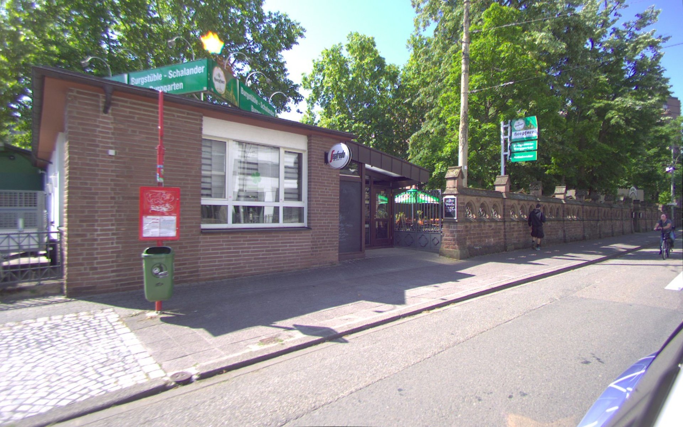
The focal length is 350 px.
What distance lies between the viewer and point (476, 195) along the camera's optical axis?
39.8 feet

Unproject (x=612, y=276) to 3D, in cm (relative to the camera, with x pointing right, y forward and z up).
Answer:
(692, 886, -162)

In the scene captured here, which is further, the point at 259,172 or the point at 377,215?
the point at 377,215

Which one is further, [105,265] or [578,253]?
[578,253]

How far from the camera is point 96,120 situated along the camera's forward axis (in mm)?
5880

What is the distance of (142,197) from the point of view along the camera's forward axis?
5.01 meters

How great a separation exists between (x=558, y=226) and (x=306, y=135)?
14.5m

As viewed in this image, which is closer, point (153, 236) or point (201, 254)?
point (153, 236)

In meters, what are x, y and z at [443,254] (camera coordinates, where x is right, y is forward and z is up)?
(3.46, 11.43, -1.41)

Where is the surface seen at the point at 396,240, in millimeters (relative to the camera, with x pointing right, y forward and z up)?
(2207, 13168, -1105)

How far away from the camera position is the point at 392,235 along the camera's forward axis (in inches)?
517

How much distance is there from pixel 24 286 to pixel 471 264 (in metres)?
9.72

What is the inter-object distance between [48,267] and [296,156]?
6172mm

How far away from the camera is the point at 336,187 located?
9.36 meters

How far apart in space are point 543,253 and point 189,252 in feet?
39.6

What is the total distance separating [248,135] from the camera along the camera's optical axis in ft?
25.9

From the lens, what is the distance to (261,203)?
8215 millimetres

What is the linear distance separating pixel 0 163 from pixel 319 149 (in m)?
15.4

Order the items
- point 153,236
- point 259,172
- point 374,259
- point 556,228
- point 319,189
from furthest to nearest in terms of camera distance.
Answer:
point 556,228
point 374,259
point 319,189
point 259,172
point 153,236

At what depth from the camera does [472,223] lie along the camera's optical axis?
11.8 metres

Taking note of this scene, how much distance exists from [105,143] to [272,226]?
3643mm

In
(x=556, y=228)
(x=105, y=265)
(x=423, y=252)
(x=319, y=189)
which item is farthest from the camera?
(x=556, y=228)

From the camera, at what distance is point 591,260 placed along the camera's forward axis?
39.2 ft
